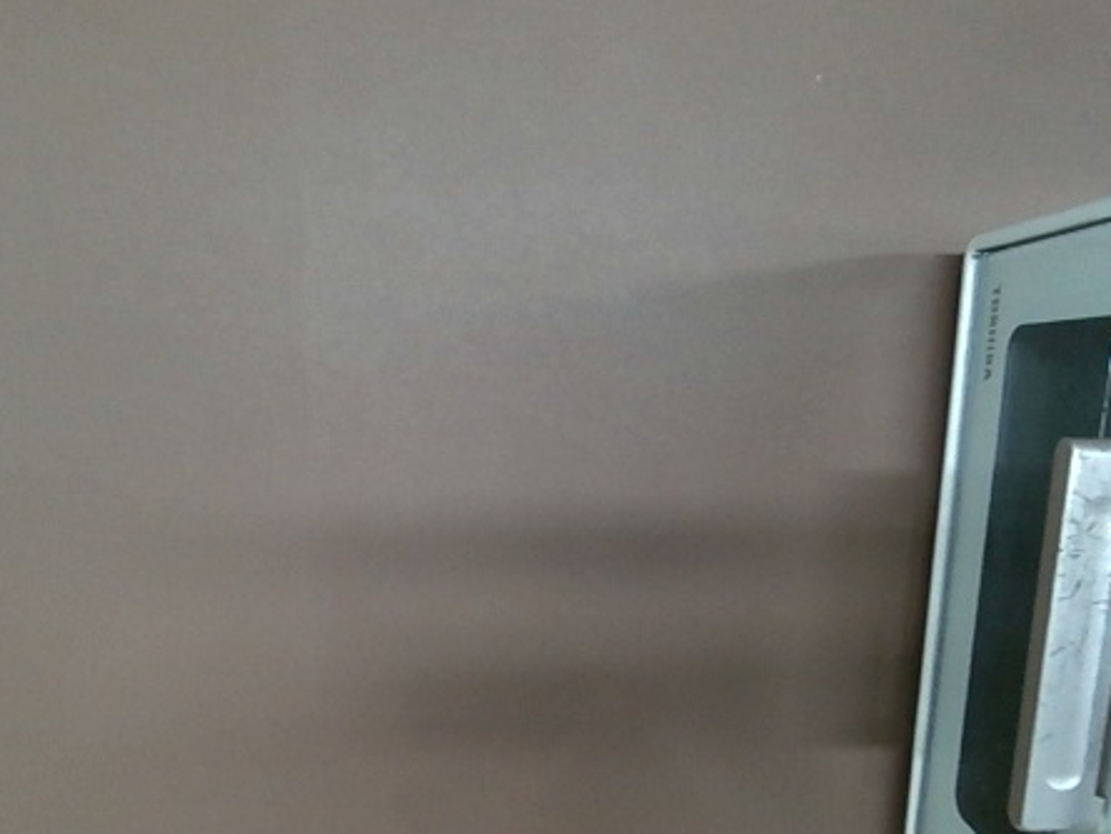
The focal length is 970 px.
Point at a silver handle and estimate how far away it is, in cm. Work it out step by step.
Position in the image: (1099, 473)
Opposite edges: (1057, 829), (1109, 440)
Apparent size = √((1109 − 1057)² + (829 − 440)²) = 392 px
Actual size ≈ 13.2 cm
Distance from the camera = focal length × actual size ÷ apparent size = 970 × 13.2 ÷ 392 = 32.7 cm
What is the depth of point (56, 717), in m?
0.531
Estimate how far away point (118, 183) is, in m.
0.477
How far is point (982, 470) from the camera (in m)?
0.435
